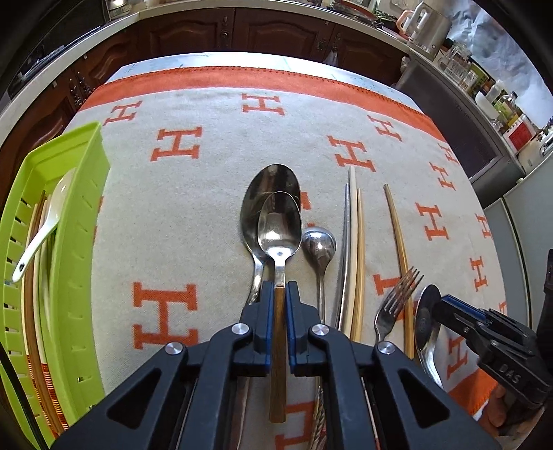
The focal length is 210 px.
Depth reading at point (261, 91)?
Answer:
Around 22.4 cm
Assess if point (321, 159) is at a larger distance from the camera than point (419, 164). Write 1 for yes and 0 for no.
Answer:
0
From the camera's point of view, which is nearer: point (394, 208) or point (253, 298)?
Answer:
Point (253, 298)
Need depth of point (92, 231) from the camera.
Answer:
Around 12.0 cm
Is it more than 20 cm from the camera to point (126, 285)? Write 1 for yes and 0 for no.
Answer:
0
